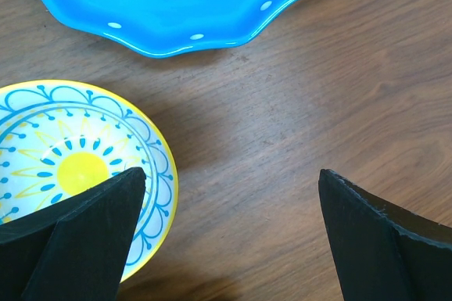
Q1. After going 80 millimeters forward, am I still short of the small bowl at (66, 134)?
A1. no

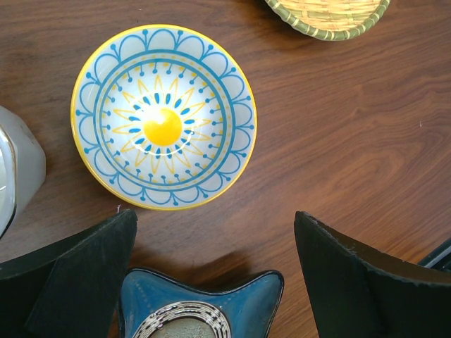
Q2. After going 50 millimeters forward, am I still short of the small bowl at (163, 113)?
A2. yes

